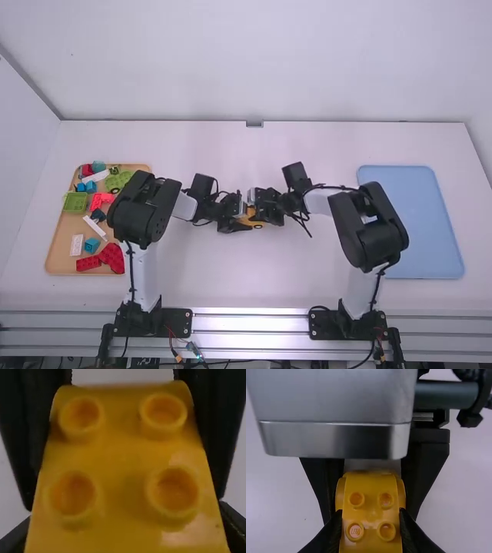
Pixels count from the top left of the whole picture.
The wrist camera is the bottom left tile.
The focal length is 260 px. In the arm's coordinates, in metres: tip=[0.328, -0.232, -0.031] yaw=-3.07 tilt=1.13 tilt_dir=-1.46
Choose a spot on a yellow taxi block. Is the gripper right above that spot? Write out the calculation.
Yellow taxi block: pixel (122, 464)
Going straight down, the gripper lands at: (132, 519)
Offset right in the image ≈ 0.003 m
Offset up in the image ≈ -0.006 m, ignoring height (the point only appears above the landing spot because of the viewpoint)
Image right, in the arm's axes = (cos(yaw), sin(yaw)) = (cos(-3.07), sin(-3.07)) = (-0.997, -0.072)
Image up, in the arm's axes = (-sin(yaw), cos(yaw)) = (0.072, -0.997)
Move = offset right × image right + offset up × image up = 0.003 × (-0.997, -0.072) + (-0.006) × (0.072, -0.997) = (-0.003, 0.006) m
New position = tip + move = (0.328, -0.232) + (-0.003, 0.006) = (0.325, -0.226) m
Distance to move = √((-0.003)² + 0.006²) = 0.007 m
Lined up (within 0.02 m)? 0.007 < 0.02, so yes
